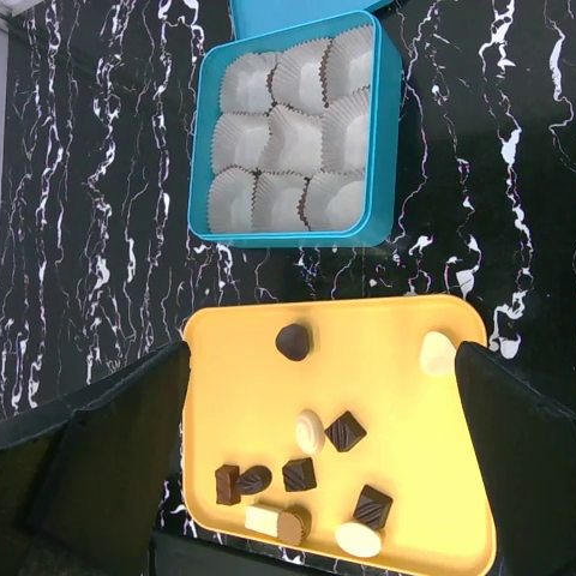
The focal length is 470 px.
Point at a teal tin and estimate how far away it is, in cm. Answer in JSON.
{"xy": [264, 21], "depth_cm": 48.5}
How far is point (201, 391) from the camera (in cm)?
49.1
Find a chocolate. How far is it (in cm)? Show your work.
Pixel: (343, 432)
Endpoints: (333, 443), (357, 422)
Size in pixels = √((357 - 333)² + (443 - 422)²) = 32 px
True size ≈ 2.8 cm
Distance from the camera = focal length · true size / size in pixels = 470 · 2.8 / 32 = 41.1 cm
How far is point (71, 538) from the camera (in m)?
0.08
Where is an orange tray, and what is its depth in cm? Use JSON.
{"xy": [247, 393], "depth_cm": 46.4}
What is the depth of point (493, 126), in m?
0.37
